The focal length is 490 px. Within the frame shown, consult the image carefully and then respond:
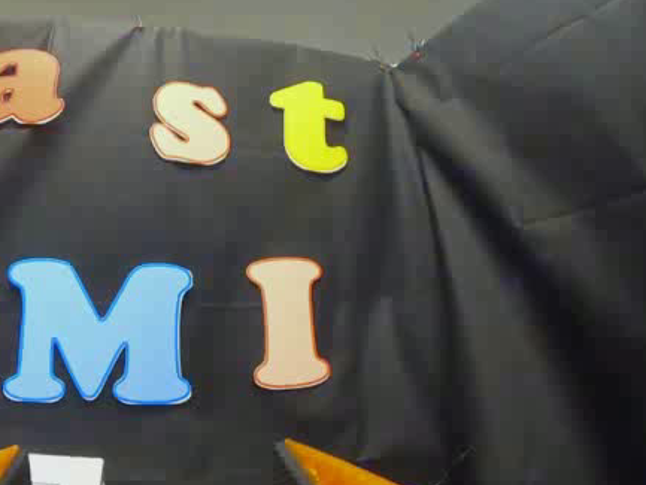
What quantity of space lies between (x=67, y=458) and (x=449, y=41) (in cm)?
126.6

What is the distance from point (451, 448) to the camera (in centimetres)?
92.4

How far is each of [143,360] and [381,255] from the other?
1.865 feet

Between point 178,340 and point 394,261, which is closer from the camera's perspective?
point 178,340

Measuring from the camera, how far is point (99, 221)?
82.0 centimetres

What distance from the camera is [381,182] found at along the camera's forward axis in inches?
44.83

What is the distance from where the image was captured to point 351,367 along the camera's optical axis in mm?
969

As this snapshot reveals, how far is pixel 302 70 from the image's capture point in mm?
1178

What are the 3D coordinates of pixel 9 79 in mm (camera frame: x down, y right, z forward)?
(-420, -646, 818)

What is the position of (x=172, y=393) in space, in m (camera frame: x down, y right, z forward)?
(0.310, -0.256, 0.790)

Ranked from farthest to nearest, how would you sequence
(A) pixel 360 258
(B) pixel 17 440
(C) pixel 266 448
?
1. (A) pixel 360 258
2. (C) pixel 266 448
3. (B) pixel 17 440

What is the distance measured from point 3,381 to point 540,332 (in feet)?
3.226

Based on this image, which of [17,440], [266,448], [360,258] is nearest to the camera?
[17,440]

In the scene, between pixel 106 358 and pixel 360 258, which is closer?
pixel 106 358

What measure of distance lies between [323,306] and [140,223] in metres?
0.415

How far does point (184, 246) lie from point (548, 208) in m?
0.706

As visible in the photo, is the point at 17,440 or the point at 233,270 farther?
the point at 233,270

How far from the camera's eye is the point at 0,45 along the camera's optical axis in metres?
0.833

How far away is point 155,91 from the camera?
0.969 meters

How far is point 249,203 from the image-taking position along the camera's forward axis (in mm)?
980

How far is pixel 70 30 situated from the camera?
928 mm

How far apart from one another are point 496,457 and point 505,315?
12.18 inches

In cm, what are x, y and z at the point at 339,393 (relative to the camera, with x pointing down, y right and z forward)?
(34.2, 5.0, 94.1)
